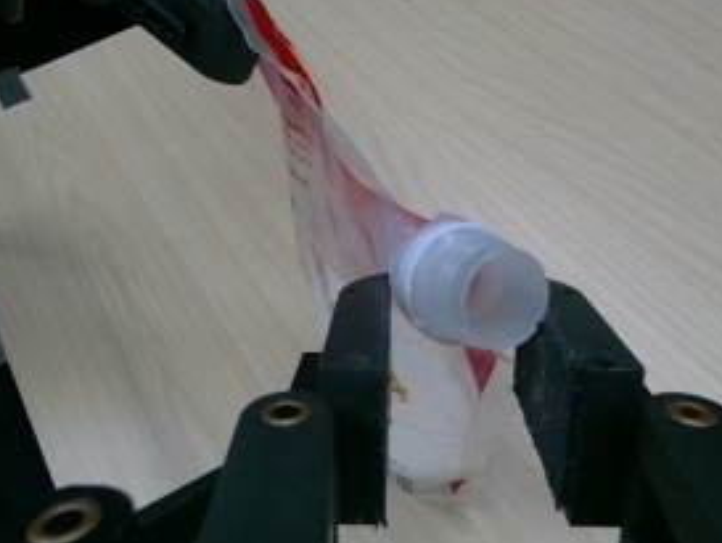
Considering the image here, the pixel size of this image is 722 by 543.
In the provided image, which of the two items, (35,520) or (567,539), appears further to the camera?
(567,539)

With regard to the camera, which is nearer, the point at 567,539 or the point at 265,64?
the point at 265,64

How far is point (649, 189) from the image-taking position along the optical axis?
342 millimetres

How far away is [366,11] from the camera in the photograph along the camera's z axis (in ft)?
1.559

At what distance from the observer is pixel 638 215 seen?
0.332 metres

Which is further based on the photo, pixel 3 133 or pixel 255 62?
pixel 3 133

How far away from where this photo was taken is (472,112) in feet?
1.297

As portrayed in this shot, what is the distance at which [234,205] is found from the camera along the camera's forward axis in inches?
14.68

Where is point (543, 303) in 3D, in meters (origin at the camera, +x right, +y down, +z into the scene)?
(0.026, 0.005, 0.081)

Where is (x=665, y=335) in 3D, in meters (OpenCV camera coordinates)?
(0.160, 0.033, 0.288)

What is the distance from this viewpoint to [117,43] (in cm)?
48.5

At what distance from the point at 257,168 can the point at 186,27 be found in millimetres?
225

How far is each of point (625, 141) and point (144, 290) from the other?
31.4 centimetres

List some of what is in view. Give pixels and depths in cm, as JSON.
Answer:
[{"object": "white cap", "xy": [469, 284], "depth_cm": 7.5}]

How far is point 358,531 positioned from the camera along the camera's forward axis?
0.840 ft

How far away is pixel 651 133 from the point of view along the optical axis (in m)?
0.367

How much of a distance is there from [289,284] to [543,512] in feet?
0.589

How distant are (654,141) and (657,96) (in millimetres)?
45
